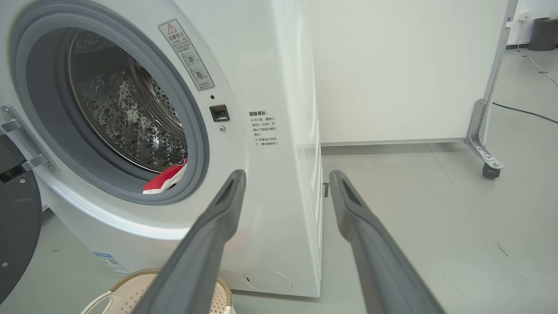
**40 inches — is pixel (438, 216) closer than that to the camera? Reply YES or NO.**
YES

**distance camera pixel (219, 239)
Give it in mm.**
70

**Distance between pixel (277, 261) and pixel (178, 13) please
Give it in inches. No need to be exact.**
16

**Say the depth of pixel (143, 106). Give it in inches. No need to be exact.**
25

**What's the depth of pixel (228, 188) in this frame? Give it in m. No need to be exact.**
0.09

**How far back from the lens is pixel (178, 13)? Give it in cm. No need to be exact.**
21

